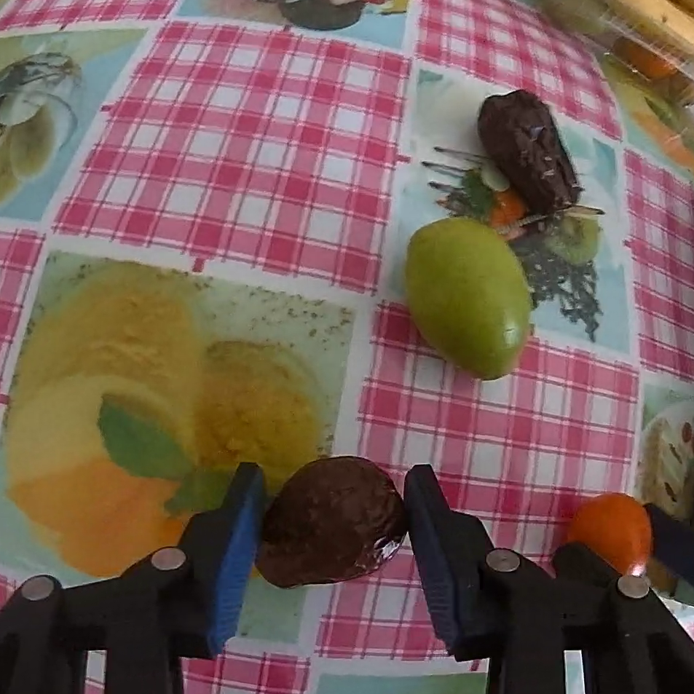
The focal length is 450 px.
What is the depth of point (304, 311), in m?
0.145
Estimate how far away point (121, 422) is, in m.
0.129
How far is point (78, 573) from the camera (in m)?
0.116
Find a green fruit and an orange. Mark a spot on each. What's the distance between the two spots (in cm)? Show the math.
Green fruit: pixel (469, 299), depth ≈ 12.2 cm
Orange: pixel (611, 526), depth ≈ 12.1 cm
Offset across the image ≈ 9.1 cm
Depth offset = 12.2 - 12.1 = 0.1 cm
Total distance = √(offset across the image² + depth offset²) = √(9.1² + 0.1²) = 9.1 cm
